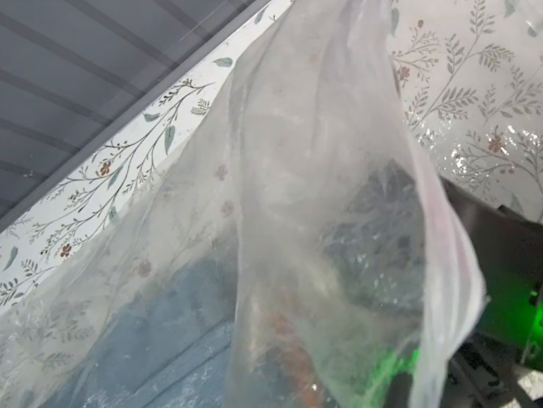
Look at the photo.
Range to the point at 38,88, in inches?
It's roughly 23.3 inches from the lens.

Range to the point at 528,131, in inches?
It's roughly 12.1 inches from the lens.

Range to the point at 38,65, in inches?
It's roughly 22.4 inches from the lens.

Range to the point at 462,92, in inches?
It's roughly 13.7 inches from the lens.

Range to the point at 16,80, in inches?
It's roughly 22.6 inches from the lens.

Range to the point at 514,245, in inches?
It's roughly 5.9 inches from the lens.

